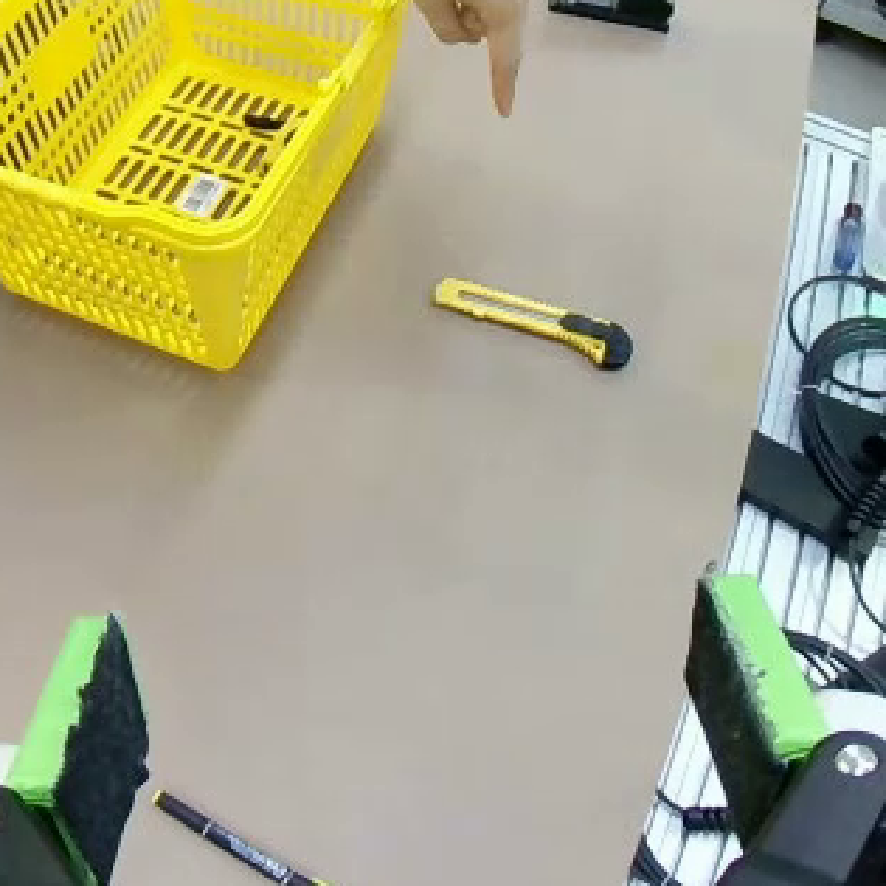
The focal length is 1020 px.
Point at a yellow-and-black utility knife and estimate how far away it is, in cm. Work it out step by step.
Pixel: (597, 338)
Edges: (442, 282), (629, 354)
Apparent size = sqrt((629 - 442)^2 + (354 - 282)^2) = 200 px
Physical size ≈ 14.2 cm
Distance from the camera = focal length * physical size / apparent size = 1020 * 14.2 / 200 = 72.4 cm
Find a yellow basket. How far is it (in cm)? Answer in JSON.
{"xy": [142, 119], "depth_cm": 81.6}
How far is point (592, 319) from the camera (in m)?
0.717
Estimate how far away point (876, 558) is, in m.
0.752
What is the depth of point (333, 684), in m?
0.556
